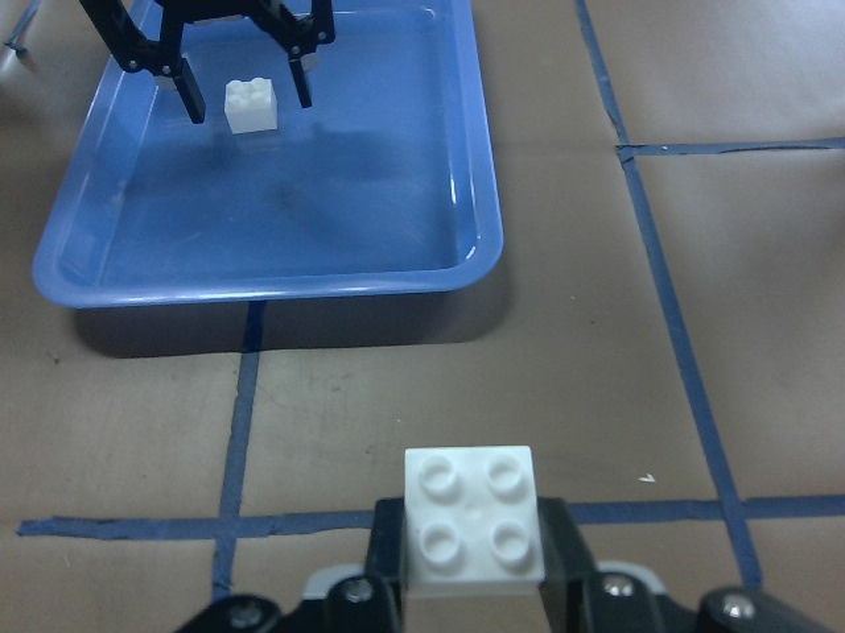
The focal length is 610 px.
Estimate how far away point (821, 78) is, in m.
0.458
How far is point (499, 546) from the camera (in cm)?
14.3
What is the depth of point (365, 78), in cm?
47.2
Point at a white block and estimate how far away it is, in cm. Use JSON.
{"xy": [473, 543], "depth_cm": 14.4}
